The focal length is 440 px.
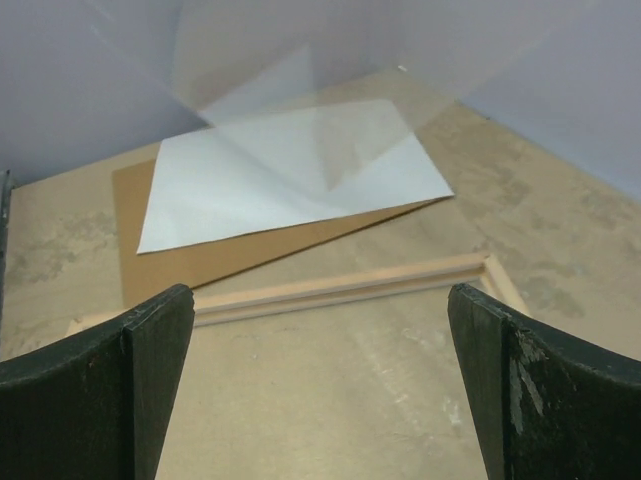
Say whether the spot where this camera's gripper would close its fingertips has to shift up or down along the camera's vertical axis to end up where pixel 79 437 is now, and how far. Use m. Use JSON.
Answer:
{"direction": "down", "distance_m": 0.019}

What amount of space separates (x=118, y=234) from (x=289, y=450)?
37.0cm

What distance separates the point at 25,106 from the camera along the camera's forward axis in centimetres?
66.6

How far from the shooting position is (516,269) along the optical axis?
0.448 meters

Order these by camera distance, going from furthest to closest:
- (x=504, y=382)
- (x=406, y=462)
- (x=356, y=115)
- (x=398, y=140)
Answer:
(x=356, y=115), (x=398, y=140), (x=406, y=462), (x=504, y=382)

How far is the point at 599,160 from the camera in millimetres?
555

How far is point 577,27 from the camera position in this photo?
1.715 ft

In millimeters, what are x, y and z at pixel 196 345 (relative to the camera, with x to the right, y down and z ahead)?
(-120, 103, 422)

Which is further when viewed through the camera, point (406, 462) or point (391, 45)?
point (391, 45)

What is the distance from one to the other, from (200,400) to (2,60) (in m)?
0.582

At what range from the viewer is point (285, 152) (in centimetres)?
66.6

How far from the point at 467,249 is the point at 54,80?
0.647 meters

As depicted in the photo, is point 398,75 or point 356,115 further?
point 398,75

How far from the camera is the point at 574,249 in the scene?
459 millimetres

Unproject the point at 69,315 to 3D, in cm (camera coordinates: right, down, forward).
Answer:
(-27.2, 8.2, 47.0)

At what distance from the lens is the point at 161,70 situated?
28.40 inches

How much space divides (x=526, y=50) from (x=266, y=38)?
42.6 cm

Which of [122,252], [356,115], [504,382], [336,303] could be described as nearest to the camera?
[504,382]

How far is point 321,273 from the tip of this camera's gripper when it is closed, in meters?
0.326

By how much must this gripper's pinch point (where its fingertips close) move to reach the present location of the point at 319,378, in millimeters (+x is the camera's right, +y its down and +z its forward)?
(-1, 105, 232)

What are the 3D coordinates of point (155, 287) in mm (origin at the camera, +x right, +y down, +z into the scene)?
(-183, 53, 483)

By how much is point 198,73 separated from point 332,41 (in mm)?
259

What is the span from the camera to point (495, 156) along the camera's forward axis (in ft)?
1.975

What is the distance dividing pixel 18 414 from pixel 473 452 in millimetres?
332

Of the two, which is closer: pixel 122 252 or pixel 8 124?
pixel 122 252

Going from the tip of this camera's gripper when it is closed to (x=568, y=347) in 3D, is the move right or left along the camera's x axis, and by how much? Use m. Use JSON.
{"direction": "right", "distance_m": 0.051}

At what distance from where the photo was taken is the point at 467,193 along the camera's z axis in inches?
21.58
